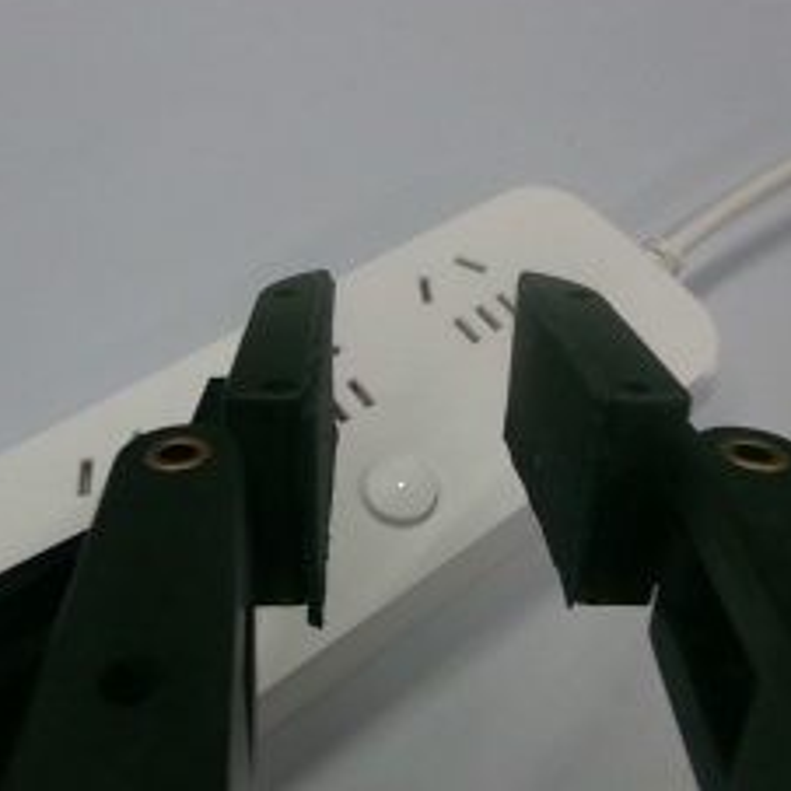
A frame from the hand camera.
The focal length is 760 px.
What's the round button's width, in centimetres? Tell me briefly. Around 1.4 centimetres, I'd say.
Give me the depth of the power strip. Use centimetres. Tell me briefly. 14.6 centimetres from the camera.
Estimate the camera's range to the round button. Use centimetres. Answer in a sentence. Its depth is about 14.9 centimetres.
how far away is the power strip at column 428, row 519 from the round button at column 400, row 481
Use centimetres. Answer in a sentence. I get 0.9 centimetres.
